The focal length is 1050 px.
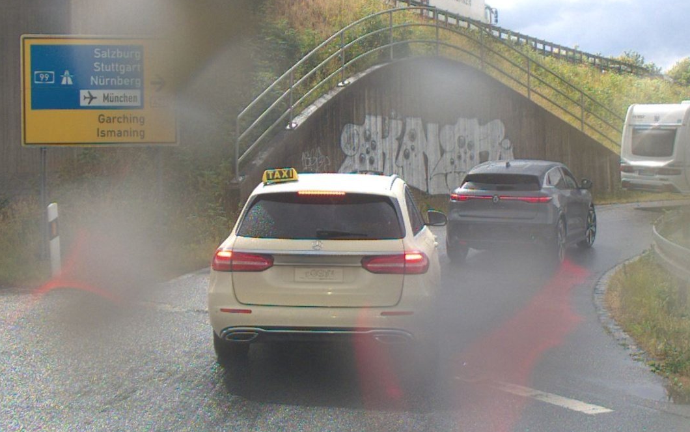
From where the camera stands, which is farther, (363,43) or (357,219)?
(363,43)

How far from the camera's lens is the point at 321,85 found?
24226mm

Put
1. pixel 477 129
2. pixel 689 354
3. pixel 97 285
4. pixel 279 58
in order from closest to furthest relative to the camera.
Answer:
1. pixel 689 354
2. pixel 97 285
3. pixel 279 58
4. pixel 477 129

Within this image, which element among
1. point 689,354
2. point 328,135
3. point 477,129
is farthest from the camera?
point 477,129

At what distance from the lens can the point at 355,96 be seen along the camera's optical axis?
24.4 meters

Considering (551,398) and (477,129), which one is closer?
(551,398)

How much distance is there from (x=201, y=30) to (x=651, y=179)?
12.1 m

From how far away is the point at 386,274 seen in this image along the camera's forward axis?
7.66 meters

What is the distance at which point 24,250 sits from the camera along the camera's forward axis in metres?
18.4

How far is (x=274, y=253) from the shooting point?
766cm

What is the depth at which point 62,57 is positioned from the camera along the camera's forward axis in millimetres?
17861

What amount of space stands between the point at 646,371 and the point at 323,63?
1851 centimetres

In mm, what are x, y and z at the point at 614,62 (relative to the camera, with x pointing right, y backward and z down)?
(17848, -68512, -9620)

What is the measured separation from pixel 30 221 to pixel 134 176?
2.54 m

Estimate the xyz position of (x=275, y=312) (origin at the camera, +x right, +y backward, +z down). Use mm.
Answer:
(-500, -7595, 657)

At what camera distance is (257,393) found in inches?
296

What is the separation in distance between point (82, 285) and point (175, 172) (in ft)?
25.6

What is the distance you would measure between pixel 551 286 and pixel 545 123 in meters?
14.7

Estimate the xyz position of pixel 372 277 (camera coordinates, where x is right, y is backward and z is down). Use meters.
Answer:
(0.20, -7.61, 0.43)

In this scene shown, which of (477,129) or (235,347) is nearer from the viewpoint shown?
(235,347)

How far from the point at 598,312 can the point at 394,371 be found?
4220mm

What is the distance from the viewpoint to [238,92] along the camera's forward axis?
81.7 ft

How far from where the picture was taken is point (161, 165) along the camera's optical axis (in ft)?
74.3
